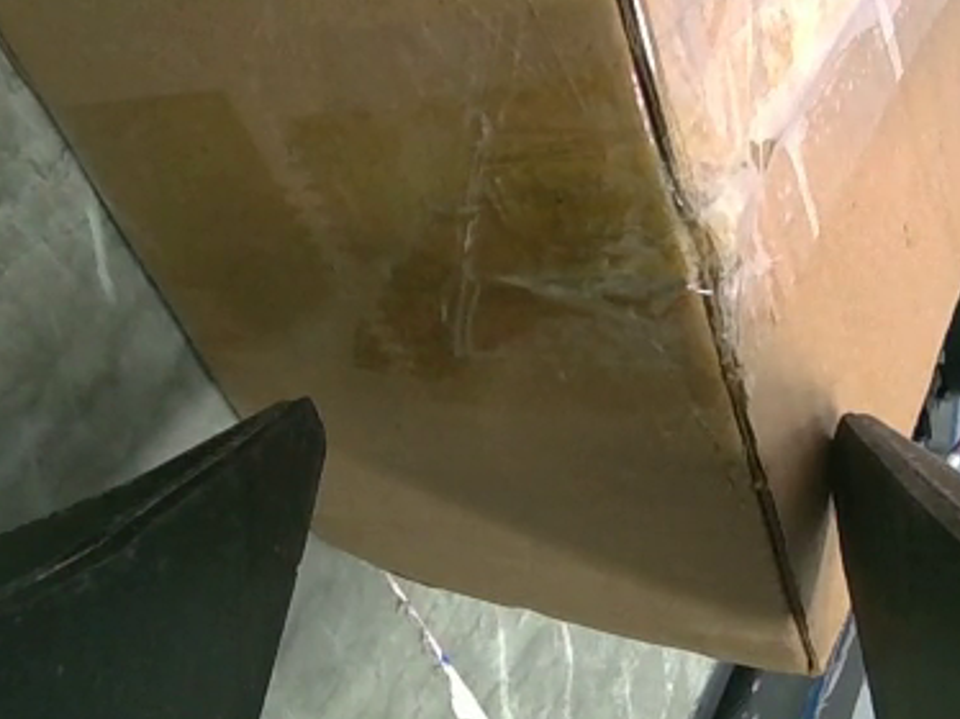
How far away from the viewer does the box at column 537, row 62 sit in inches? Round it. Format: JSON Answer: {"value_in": 4}
